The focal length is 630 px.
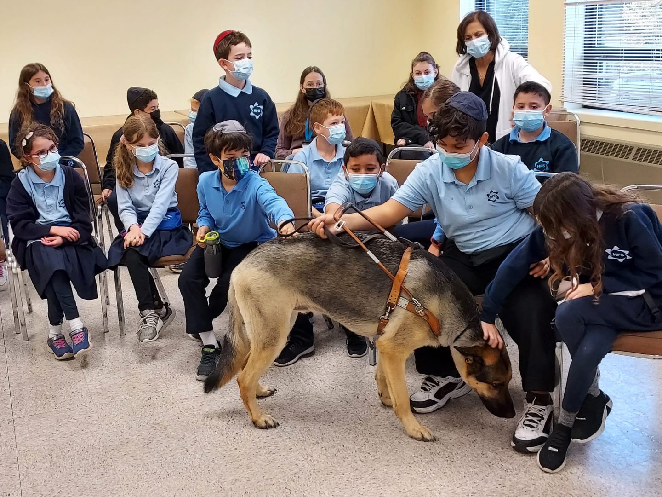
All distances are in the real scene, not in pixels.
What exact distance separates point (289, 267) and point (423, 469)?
99 centimetres

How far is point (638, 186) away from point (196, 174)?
2.50m

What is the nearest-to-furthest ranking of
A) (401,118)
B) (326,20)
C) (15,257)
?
(15,257), (401,118), (326,20)

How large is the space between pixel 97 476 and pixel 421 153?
3135 millimetres

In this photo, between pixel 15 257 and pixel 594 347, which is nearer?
pixel 594 347

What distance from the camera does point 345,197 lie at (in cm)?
334

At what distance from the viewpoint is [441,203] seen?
289 cm

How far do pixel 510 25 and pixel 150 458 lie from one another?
5.75 meters

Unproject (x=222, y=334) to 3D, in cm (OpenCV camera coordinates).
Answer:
(-66, 52, 384)

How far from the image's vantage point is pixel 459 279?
8.98ft

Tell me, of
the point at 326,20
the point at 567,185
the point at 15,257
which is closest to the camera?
the point at 567,185

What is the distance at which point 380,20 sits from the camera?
8.30 meters

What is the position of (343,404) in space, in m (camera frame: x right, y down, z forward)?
(0.06, 0.75, 3.06)

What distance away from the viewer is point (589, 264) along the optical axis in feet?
7.84

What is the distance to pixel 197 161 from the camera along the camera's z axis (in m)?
4.11

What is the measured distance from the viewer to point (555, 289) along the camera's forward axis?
2.59 m

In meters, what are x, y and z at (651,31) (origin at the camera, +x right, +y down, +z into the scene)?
(2.54, -1.71, 5.02)

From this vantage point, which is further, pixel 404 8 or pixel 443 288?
pixel 404 8

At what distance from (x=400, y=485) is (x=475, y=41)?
2.96m

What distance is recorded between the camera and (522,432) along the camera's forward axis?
2.63 m

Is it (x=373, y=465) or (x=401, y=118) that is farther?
(x=401, y=118)

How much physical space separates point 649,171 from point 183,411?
412cm

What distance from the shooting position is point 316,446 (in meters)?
2.73
